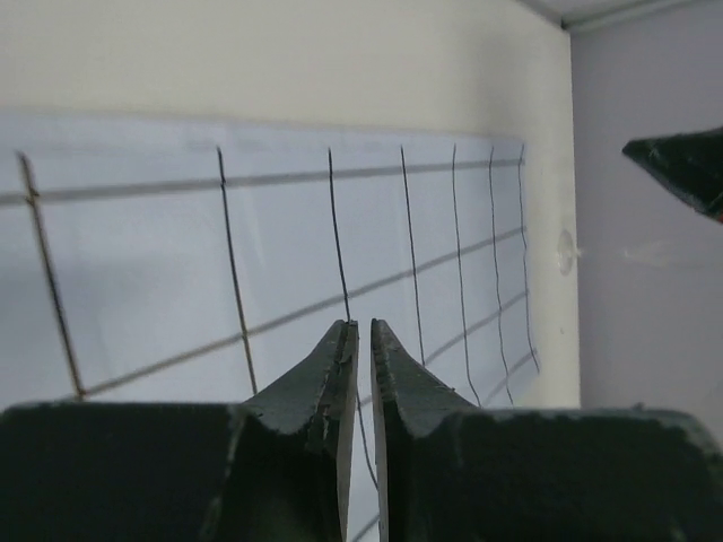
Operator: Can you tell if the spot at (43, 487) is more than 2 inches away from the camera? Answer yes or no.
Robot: No
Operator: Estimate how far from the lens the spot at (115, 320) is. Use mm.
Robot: Maybe 194 millimetres.
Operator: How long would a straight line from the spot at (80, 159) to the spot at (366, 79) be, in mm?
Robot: ~203 millimetres
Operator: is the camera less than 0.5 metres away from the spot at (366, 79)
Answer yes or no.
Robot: Yes
